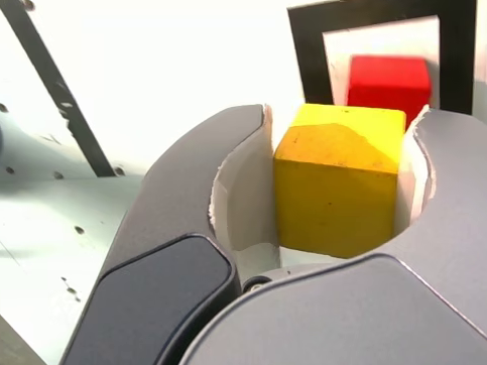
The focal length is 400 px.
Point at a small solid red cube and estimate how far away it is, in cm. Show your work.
Location: (383, 81)
Edges: (348, 86), (430, 94)
Apparent size = sqrt((430 - 348)^2 + (94 - 86)^2) = 82 px
Physical size ≈ 3.9 cm
Distance = focal length * physical size / apparent size = 400 * 3.9 / 82 = 19.0 cm
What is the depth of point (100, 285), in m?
0.068
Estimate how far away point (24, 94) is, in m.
0.298
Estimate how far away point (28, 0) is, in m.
0.252
